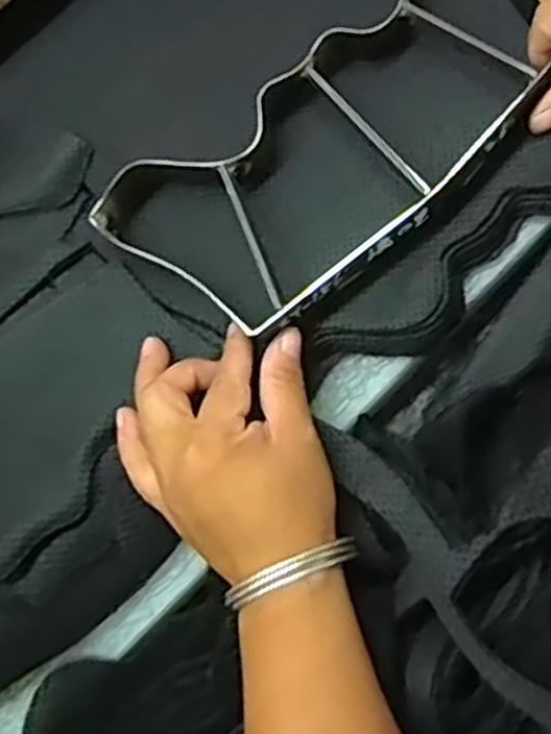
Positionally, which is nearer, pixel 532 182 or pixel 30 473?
pixel 532 182

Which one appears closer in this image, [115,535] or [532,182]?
[532,182]

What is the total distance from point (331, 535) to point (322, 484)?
0.02 metres

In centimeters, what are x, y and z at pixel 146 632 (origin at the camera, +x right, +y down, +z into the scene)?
(-6.4, 13.4, 45.5)

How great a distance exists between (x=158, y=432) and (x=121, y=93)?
212 millimetres

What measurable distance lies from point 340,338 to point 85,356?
0.14 metres

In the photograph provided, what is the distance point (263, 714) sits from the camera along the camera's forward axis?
1.203ft

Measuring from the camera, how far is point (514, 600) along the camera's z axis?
40.3cm

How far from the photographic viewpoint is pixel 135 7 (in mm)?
490

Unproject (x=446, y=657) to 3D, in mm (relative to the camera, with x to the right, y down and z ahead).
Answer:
(79, 129, 382)

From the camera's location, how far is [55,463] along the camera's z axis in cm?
45.5

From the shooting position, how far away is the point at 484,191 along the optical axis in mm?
412

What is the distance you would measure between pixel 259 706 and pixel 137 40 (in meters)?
0.38

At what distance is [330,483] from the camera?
1.325ft

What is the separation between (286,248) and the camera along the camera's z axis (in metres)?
0.43

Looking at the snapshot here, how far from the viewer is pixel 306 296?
407 mm

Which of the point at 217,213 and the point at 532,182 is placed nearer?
the point at 532,182

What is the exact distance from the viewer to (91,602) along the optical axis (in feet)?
1.50

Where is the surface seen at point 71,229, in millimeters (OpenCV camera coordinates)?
(-120, -83, 474)

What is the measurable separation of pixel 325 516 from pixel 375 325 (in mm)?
99

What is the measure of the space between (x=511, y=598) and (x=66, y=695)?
0.26 meters
